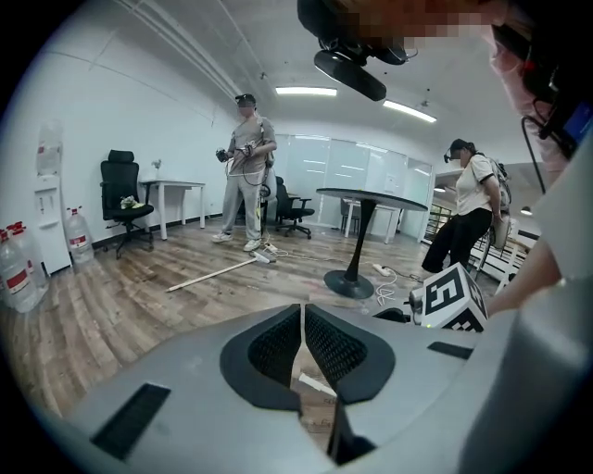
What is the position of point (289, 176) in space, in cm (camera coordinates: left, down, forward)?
(29.1, -160.2, 346.0)

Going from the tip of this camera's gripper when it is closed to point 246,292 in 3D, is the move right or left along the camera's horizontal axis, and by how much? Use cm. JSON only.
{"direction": "left", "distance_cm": 36.0}

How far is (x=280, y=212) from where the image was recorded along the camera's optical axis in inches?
90.46

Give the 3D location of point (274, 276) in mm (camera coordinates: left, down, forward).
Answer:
(204, 305, 1066)

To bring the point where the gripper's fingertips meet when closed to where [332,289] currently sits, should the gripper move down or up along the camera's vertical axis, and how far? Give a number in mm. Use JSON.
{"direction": "down", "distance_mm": 332}

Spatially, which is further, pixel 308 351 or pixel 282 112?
pixel 282 112

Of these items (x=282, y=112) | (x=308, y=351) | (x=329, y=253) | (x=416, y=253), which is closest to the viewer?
(x=308, y=351)

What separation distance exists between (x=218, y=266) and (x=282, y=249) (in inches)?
29.77

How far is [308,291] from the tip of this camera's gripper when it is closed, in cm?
90.0

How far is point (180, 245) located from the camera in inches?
50.42

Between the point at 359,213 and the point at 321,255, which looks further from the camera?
the point at 359,213

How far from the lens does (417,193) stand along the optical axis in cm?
356.5

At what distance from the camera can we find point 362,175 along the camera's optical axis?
3252 mm

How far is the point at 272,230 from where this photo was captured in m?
2.463

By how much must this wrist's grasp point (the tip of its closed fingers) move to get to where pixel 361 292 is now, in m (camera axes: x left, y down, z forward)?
(-0.452, 0.358, 0.857)

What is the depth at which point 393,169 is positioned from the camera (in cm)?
311.2

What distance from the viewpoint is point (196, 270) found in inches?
36.76

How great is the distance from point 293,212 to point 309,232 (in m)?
0.463

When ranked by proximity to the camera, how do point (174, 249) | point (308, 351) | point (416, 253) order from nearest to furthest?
point (308, 351) → point (174, 249) → point (416, 253)

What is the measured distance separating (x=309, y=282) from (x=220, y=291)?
24.77 inches

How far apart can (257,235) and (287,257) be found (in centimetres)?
43.0

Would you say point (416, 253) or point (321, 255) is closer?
point (321, 255)

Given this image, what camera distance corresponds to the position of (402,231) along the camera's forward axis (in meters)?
4.439

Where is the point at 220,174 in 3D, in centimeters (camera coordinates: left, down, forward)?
(181.7, -144.5, 277.9)

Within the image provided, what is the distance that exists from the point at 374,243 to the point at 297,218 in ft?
5.133

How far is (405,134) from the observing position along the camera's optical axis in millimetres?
2774

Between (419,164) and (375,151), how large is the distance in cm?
150.5
